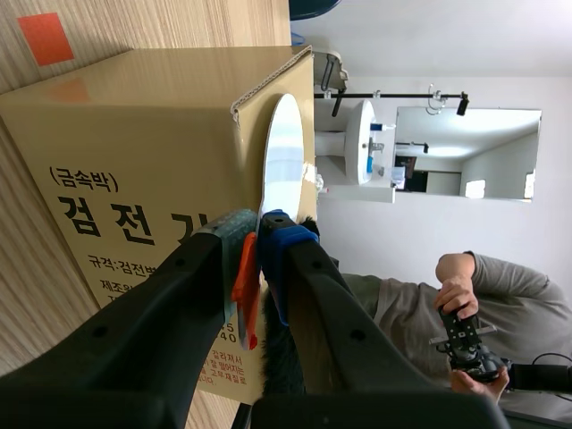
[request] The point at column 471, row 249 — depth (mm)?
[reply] 2262 mm
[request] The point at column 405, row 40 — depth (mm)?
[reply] 1863 mm
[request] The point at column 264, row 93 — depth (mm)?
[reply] 126 mm
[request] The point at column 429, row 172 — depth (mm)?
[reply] 2565 mm
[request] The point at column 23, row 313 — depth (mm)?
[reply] 158 mm
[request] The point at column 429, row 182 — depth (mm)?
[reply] 2554 mm
